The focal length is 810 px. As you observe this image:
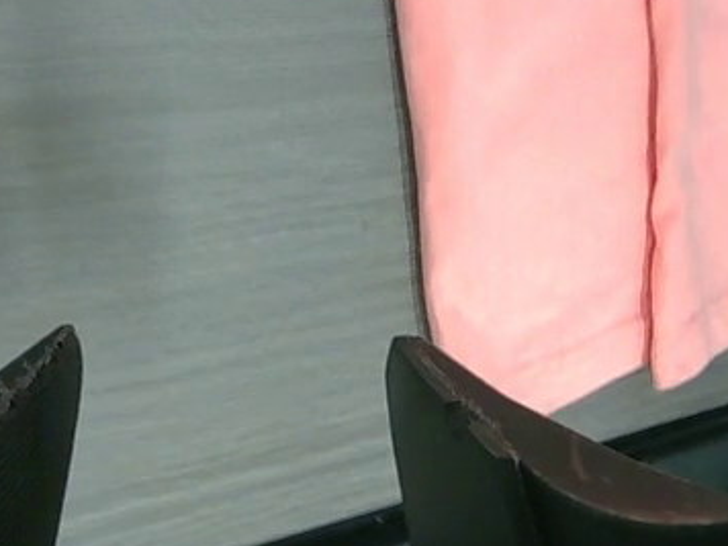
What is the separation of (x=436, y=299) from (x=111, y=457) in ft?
0.43

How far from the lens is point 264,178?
0.871 feet

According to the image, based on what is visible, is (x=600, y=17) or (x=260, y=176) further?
(x=600, y=17)

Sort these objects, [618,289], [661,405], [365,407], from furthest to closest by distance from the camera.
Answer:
[661,405] → [618,289] → [365,407]

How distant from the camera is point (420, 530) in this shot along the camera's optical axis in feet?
0.41

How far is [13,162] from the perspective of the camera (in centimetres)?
22.3

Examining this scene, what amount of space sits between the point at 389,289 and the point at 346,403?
46 mm

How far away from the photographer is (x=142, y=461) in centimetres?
26.8

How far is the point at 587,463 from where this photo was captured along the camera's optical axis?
90mm

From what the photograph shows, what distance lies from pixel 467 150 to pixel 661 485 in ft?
0.75

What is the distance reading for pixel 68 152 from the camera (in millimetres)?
231

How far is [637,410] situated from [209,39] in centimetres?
26.1

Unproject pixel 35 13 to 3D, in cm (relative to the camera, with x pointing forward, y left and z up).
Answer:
(21.7, 9.3, 7.4)

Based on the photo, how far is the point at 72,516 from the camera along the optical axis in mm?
259

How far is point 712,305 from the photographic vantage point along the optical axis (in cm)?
38.0

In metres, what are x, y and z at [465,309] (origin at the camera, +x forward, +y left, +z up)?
(0.315, -0.038, -0.014)

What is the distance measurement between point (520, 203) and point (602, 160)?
4.3cm

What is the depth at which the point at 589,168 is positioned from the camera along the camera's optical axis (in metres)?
0.34

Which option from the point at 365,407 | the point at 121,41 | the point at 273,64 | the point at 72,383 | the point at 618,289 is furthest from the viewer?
the point at 618,289

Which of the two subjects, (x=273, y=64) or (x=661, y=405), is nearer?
(x=273, y=64)

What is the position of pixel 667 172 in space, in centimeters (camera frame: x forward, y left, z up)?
(35.5, -12.6, 4.2)

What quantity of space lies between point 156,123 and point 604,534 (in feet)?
0.68

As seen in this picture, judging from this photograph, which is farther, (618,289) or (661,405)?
(661,405)
